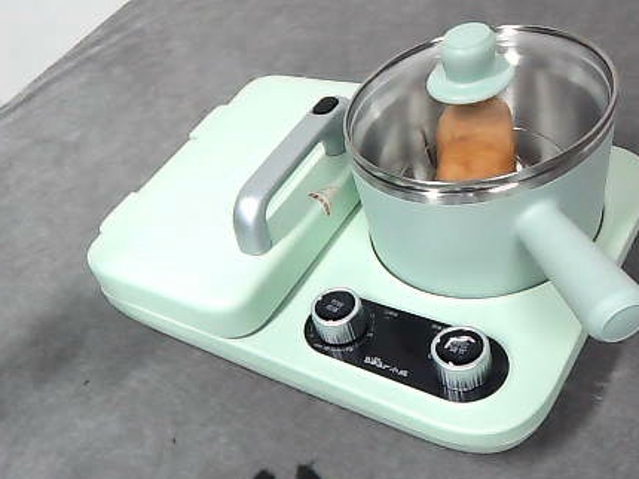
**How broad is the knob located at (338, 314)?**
approx. 3.3 cm

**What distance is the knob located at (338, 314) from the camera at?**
approx. 42.0 cm

